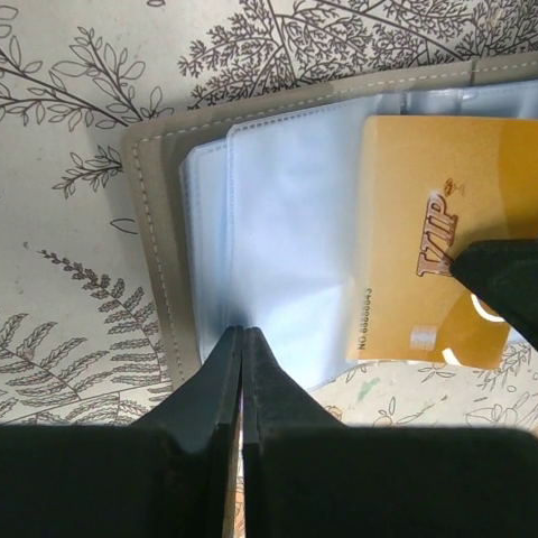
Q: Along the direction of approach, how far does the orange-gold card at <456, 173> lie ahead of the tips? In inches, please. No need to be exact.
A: 1 in.
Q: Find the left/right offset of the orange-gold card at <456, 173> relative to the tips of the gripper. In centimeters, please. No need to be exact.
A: 6 cm right.
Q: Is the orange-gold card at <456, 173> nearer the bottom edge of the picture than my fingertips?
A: No.
